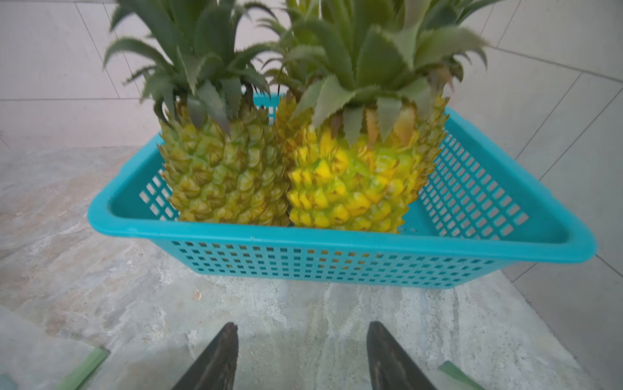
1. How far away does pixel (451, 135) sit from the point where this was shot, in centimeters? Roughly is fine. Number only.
28
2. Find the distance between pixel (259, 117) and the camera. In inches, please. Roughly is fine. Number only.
7
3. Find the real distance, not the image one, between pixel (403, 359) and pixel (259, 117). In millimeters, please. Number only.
164
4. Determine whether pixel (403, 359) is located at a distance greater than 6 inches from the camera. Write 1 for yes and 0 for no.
0
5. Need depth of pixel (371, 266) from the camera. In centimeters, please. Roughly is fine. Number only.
19
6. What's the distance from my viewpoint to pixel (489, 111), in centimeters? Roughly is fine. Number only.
31
